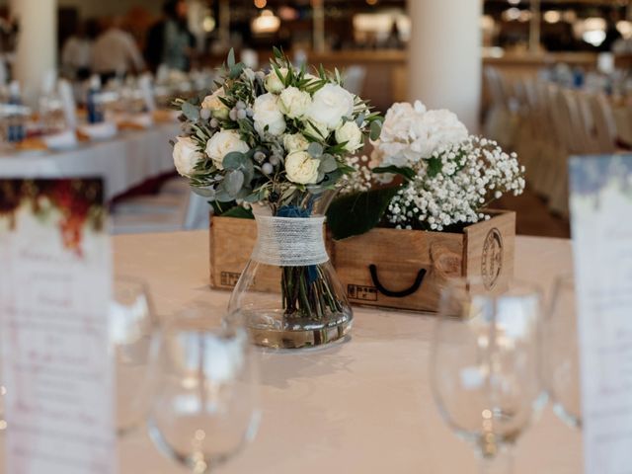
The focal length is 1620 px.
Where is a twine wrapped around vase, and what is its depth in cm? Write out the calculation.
Pixel: (289, 241)
Endpoints: (257, 240), (324, 242)
Size in pixels = sqrt((324 - 257)^2 + (242 - 240)^2) = 67 px
Actual size ≈ 8.3 cm
Distance = focal length * actual size / size in pixels = 1620 * 8.3 / 67 = 200.7 cm
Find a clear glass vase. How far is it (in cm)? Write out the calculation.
Pixel: (291, 286)
Endpoints: (279, 217), (301, 347)
Size in pixels = sqrt((301 - 279)^2 + (347 - 217)^2) = 132 px
Actual size ≈ 16.4 cm
Distance = focal length * actual size / size in pixels = 1620 * 16.4 / 132 = 201.3 cm
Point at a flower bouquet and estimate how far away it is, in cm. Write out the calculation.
Pixel: (277, 186)
Endpoints: (275, 49), (298, 346)
Size in pixels = sqrt((298 - 275)^2 + (346 - 49)^2) = 298 px
Actual size ≈ 36.3 cm
Distance = focal length * actual size / size in pixels = 1620 * 36.3 / 298 = 197.3 cm
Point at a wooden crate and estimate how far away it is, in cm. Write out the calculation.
Pixel: (425, 262)
Endpoints: (338, 276), (512, 248)
Size in pixels = sqrt((512 - 338)^2 + (276 - 248)^2) = 176 px
Actual size ≈ 24.1 cm
Distance = focal length * actual size / size in pixels = 1620 * 24.1 / 176 = 221.8 cm
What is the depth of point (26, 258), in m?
1.47
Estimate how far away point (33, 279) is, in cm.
146.2
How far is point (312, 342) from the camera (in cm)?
202.9
